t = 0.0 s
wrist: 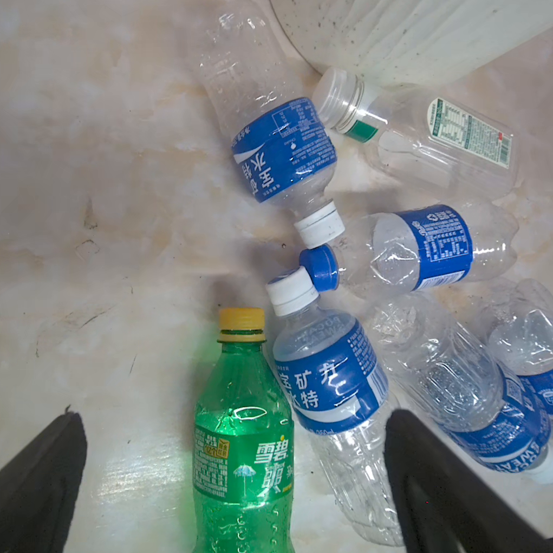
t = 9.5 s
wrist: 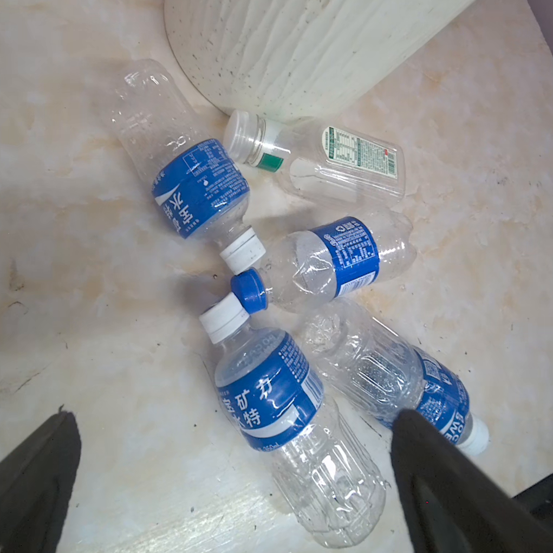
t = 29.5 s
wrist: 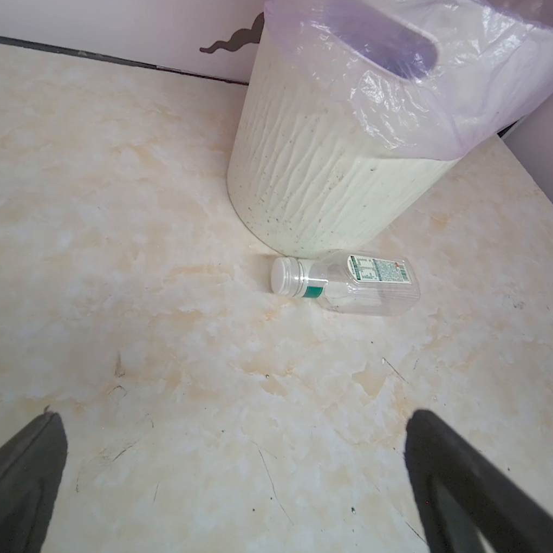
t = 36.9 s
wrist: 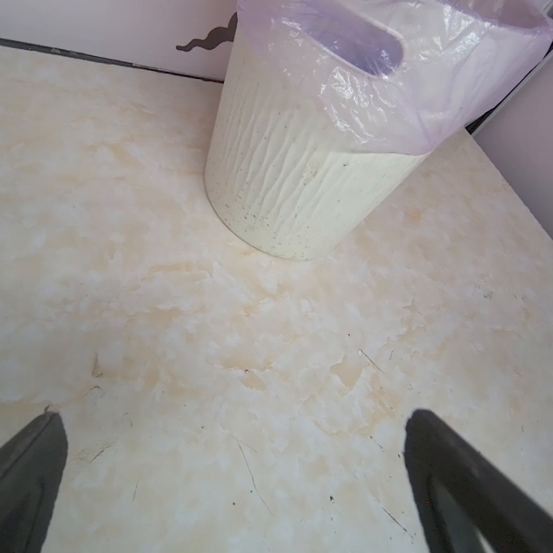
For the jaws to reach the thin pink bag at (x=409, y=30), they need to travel 11.7 centimetres right, 8.9 centimetres up and 20.0 centimetres forward.
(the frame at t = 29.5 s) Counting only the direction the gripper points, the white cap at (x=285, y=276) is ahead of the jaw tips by 26.1 centimetres.
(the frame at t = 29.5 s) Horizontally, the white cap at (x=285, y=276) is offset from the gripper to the right.
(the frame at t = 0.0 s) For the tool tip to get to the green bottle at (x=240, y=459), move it 0.7 centimetres right, 10.4 centimetres down and 6.2 centimetres forward.
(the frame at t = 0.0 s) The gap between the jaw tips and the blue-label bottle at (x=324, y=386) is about 13.6 centimetres.
